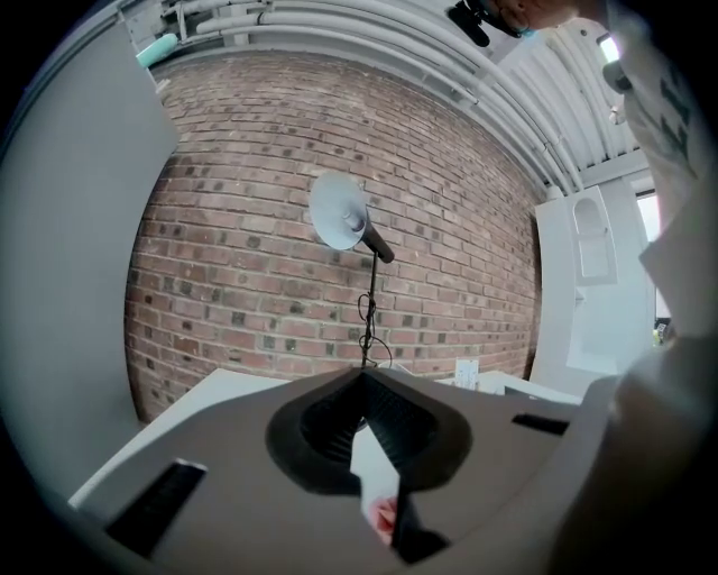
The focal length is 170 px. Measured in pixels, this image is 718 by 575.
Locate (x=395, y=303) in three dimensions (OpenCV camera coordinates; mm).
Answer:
(122, 65, 581)

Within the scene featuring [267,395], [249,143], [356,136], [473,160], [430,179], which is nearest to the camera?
[267,395]

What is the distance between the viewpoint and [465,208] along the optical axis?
71.9cm

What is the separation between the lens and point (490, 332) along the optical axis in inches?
29.18

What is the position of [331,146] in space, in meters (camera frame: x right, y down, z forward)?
(-0.110, -0.530, 0.535)

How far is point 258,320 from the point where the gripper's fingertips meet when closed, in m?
0.463

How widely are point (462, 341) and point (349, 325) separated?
0.532 m

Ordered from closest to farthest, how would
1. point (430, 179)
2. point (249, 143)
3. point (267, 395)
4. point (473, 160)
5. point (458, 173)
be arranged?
1. point (267, 395)
2. point (249, 143)
3. point (430, 179)
4. point (458, 173)
5. point (473, 160)

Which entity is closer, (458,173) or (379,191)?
(379,191)

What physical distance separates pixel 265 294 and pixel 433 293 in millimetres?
592

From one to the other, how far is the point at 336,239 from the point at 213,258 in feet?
1.296

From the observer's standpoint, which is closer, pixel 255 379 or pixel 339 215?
pixel 339 215

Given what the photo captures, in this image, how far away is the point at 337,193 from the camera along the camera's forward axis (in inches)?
12.43

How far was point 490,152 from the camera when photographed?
88.9cm

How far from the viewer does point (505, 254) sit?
31.97 inches

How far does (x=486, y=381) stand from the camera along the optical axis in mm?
571

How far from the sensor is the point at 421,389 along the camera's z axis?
2.85 inches

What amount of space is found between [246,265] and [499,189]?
57.81 inches

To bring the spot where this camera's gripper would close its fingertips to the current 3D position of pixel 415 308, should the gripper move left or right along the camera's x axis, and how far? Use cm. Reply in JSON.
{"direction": "right", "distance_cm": 19.6}

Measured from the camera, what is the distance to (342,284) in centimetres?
53.0

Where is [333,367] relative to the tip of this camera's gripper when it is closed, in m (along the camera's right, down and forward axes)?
(-0.094, 0.213, 0.398)

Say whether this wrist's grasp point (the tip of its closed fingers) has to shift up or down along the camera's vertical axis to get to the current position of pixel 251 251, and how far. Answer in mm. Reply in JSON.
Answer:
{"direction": "up", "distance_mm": 156}

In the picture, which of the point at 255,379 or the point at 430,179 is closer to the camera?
the point at 255,379

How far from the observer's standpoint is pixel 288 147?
488 mm

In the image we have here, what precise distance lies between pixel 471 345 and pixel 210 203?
118.7cm

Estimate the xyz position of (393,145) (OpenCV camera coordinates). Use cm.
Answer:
(14.5, -62.0, 61.7)

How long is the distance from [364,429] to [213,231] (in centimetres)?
67.4
